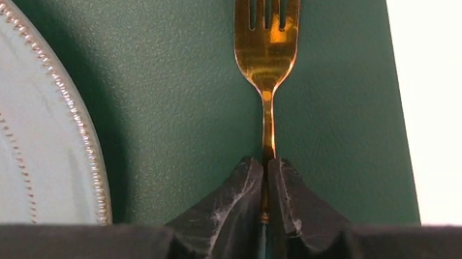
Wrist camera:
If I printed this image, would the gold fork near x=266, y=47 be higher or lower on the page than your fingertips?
Higher.
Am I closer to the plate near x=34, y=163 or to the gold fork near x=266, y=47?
The gold fork.
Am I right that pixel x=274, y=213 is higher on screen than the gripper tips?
No.
